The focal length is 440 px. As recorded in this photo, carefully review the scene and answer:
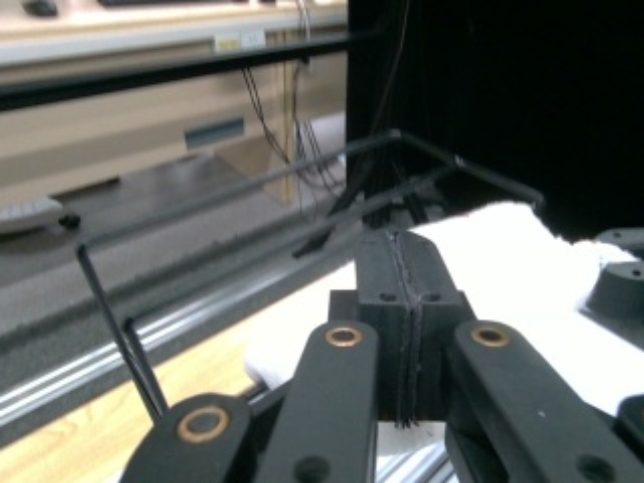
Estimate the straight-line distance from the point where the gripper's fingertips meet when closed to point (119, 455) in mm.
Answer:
396

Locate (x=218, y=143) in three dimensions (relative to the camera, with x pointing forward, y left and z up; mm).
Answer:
(1507, 350, 332)

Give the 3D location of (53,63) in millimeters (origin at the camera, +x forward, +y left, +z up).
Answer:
(1067, 635, 423)

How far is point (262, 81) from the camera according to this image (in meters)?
1.482

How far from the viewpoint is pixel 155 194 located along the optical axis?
1.874m

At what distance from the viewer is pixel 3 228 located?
1.543 metres

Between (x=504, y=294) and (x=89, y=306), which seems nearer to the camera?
(x=504, y=294)

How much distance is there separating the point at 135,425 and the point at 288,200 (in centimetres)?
145.4

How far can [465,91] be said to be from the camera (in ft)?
4.479

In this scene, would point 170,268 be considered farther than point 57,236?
No

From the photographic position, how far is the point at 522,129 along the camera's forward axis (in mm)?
1254

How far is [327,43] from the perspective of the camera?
45.40 inches

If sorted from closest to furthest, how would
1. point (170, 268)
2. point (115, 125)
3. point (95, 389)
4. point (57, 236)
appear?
point (95, 389)
point (115, 125)
point (170, 268)
point (57, 236)

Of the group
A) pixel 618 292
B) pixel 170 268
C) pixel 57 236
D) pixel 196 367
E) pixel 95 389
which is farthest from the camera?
pixel 57 236

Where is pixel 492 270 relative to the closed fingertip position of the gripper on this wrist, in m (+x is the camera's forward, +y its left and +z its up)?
(0.013, -0.034, -0.001)

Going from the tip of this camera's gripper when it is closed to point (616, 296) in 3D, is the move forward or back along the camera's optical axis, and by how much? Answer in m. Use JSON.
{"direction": "forward", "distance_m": 0.036}

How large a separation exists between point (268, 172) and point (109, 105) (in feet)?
2.376

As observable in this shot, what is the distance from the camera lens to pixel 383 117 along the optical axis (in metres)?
1.406

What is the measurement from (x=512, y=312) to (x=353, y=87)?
1370mm

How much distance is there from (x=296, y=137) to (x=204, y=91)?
42.1 centimetres

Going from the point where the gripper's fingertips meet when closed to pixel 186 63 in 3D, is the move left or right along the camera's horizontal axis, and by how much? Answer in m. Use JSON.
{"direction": "left", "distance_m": 0.308}

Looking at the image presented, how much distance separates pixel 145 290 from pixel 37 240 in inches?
20.29

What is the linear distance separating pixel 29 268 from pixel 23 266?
2.4 centimetres

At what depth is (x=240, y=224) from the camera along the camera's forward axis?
1.722 meters

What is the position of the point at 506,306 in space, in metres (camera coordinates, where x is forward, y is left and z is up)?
(0.129, -0.056, -0.020)

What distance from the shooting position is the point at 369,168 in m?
1.529
